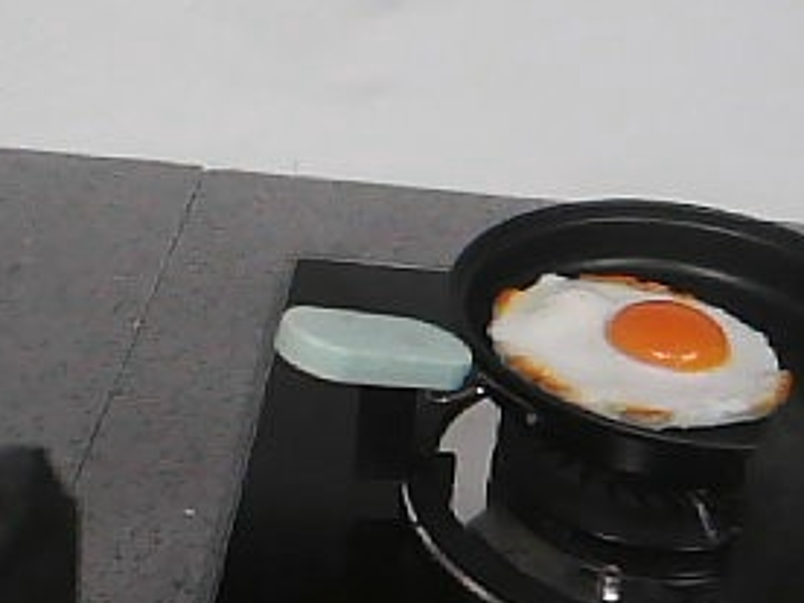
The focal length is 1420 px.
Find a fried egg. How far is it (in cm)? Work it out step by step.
Pixel: (636, 353)
Opposite edges: (496, 310), (785, 393)
Size in pixels = sqrt((785 - 496)^2 + (393 - 310)^2) = 301 px
Real size: about 10.5 cm
Depth = focal length * real size / size in pixels = 1420 * 10.5 / 301 = 49.5 cm
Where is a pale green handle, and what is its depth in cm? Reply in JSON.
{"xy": [353, 348], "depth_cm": 40.4}
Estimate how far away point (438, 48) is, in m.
0.746
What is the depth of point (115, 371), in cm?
59.1
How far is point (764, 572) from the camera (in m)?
0.114
